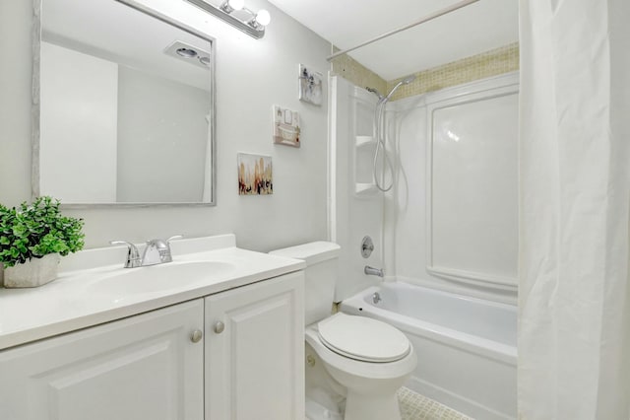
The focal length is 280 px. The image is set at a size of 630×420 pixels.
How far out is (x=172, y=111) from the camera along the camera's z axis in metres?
1.22

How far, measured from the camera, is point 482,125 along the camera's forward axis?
2.15 meters

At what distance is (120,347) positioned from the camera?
2.11 ft

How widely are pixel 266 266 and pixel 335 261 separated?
70 cm

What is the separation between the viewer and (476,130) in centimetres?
217

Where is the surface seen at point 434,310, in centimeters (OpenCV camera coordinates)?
(97, 81, 230)

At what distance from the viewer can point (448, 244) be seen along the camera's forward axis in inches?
91.6

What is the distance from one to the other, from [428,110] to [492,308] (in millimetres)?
1618

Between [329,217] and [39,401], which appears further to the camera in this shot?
[329,217]

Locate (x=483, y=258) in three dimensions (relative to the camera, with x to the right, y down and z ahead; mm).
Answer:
(1292, 373, 2160)

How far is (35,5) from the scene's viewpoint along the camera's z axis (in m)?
0.90

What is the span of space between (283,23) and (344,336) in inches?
70.1

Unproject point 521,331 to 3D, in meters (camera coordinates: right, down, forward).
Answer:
(0.65, 0.38, 0.89)

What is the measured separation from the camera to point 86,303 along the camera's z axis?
0.66 m

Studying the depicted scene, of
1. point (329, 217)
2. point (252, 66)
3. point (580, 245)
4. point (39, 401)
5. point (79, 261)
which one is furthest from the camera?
point (329, 217)

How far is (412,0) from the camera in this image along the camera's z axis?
5.13ft

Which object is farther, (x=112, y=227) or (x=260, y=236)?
(x=260, y=236)

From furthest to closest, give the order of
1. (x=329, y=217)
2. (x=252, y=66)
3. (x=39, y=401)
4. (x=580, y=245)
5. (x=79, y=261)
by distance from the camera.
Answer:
(x=329, y=217) > (x=252, y=66) > (x=79, y=261) > (x=580, y=245) > (x=39, y=401)

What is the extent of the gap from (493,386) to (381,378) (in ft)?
2.45

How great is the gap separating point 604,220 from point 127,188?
4.96 ft

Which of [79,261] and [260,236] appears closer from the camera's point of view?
[79,261]

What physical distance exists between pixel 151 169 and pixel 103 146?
17 centimetres

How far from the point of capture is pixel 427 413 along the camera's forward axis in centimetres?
160
